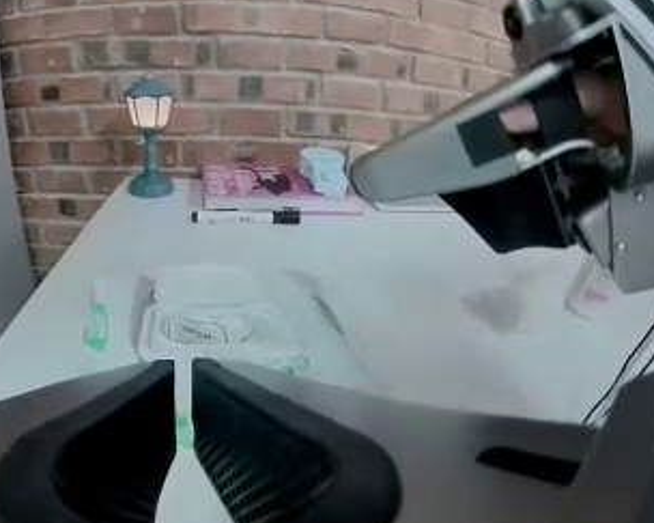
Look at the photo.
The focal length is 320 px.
Which one's nearer, the surface at 448,308 or the surface at 7,392? Answer in a sentence. Of the surface at 448,308 and the surface at 7,392, the camera is closer to the surface at 7,392.
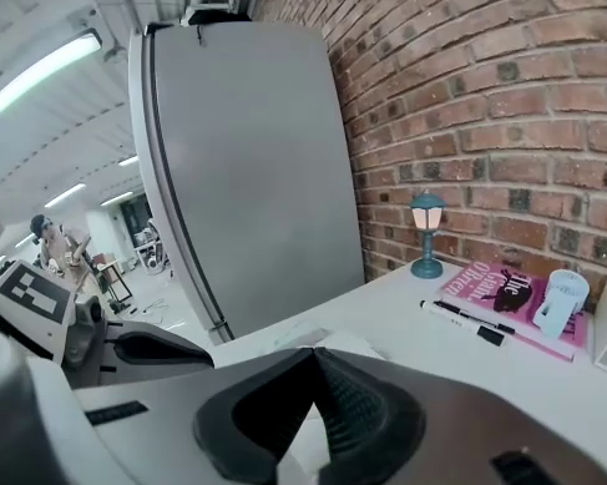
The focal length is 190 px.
Which one's nearer, the surface at 251,171 or the surface at 450,355? Answer in a sentence. Of the surface at 251,171 and the surface at 450,355, the camera is closer to the surface at 450,355.
